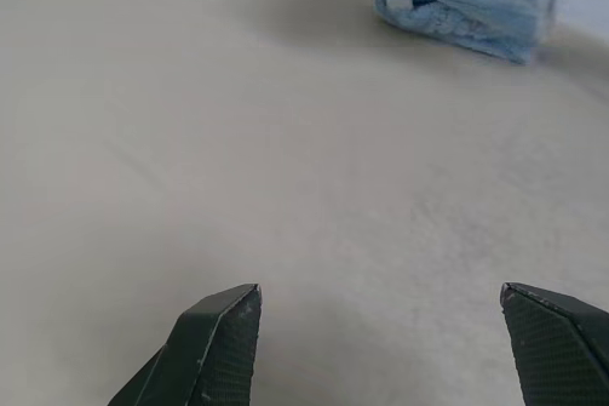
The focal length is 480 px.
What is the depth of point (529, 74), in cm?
38.5
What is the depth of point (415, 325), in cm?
18.2
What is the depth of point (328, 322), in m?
0.17
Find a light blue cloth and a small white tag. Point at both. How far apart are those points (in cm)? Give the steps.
Light blue cloth: pixel (497, 12), depth ≈ 36.9 cm
Small white tag: pixel (397, 3), depth ≈ 37.3 cm
Offset in the image plane ≈ 7.8 cm
Depth offset = 37.3 - 36.9 = 0.4 cm
Straight-line distance = √(offset in the image plane² + depth offset²) = √(7.8² + 0.4²) = 7.8 cm
